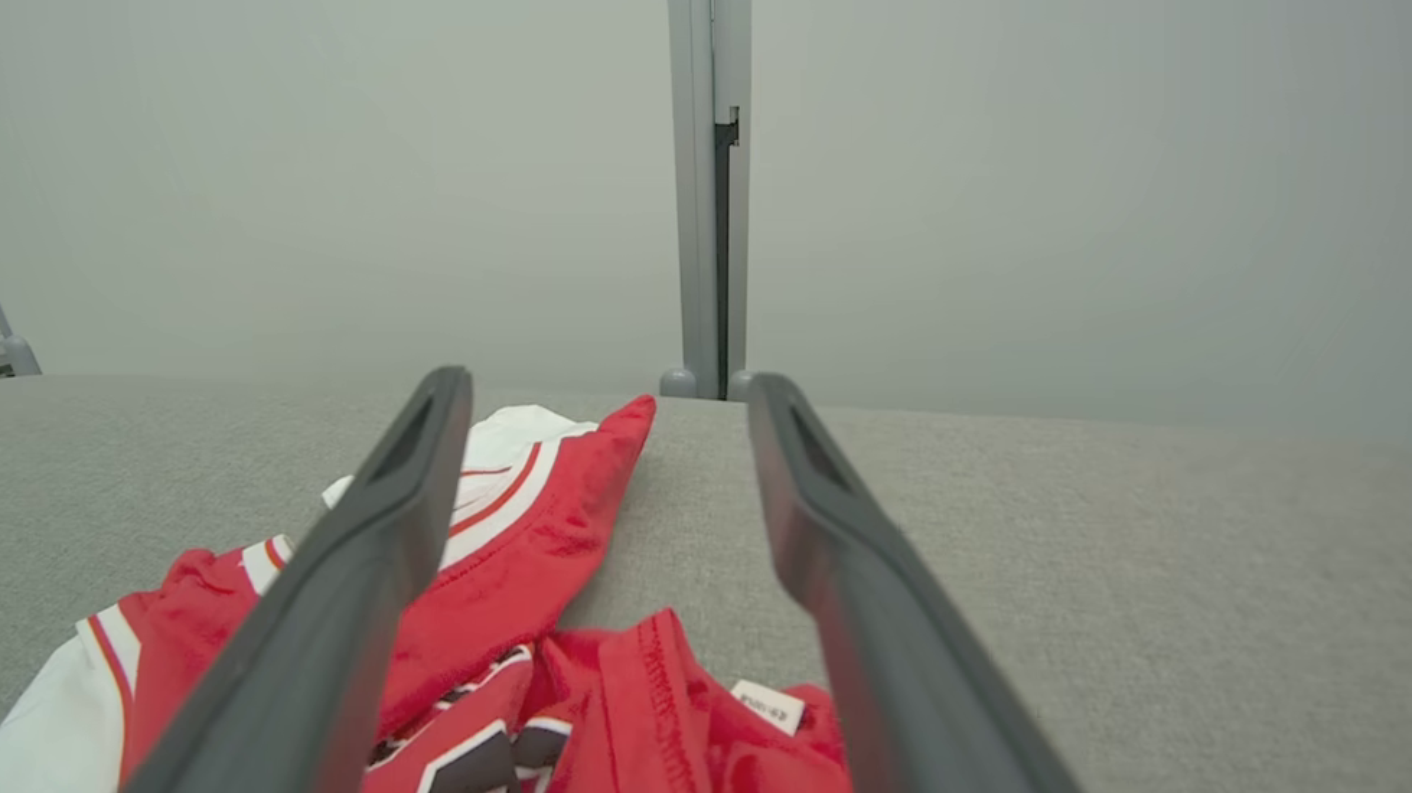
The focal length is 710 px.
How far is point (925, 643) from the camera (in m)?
0.065
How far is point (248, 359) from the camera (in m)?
0.874
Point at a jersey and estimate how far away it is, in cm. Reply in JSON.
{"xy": [566, 519], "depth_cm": 26.6}
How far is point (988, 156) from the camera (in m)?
0.564
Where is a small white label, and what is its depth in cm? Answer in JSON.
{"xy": [769, 704], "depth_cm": 20.4}
